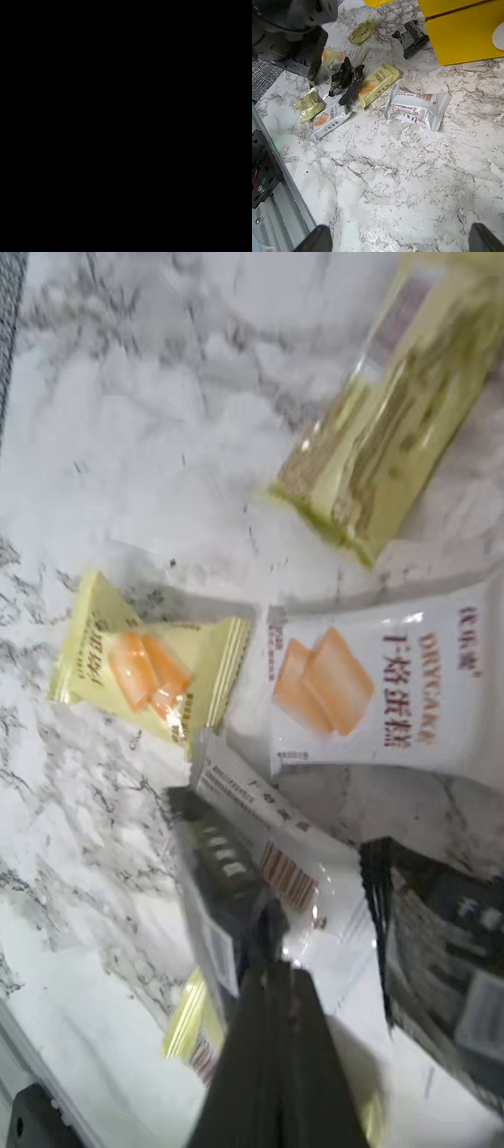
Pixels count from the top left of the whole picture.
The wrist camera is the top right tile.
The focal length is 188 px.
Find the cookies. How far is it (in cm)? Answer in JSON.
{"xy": [379, 83], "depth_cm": 32.1}
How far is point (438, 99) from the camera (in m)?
0.251
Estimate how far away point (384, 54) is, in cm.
38.3
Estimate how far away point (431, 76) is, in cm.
29.5
